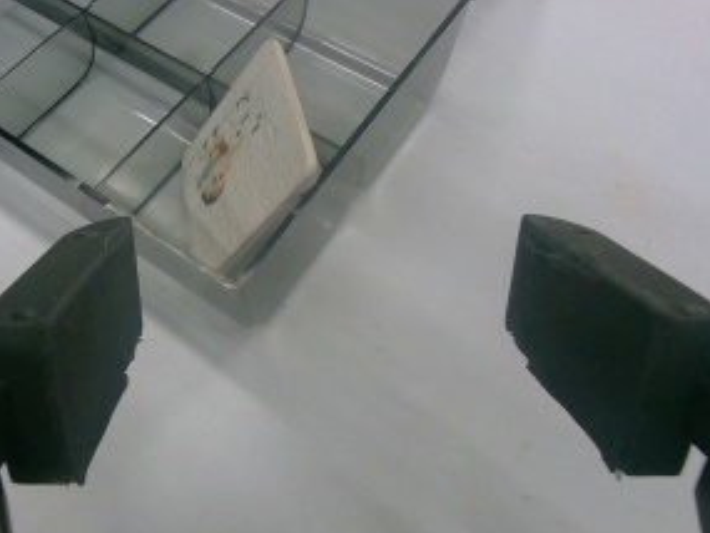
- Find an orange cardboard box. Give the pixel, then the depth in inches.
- I don't see an orange cardboard box.
